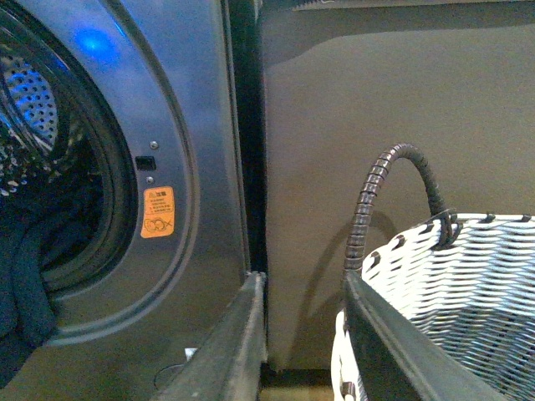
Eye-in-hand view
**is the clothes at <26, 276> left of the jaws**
yes

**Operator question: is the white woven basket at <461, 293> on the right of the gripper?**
yes

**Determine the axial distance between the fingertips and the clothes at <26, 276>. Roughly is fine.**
23 centimeters

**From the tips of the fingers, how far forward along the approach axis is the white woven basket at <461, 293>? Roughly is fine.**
18 centimeters

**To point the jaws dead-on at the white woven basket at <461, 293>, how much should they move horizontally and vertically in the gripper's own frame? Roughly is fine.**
20 centimeters right / 19 centimeters down

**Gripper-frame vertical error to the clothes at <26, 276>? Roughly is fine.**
21 centimeters down

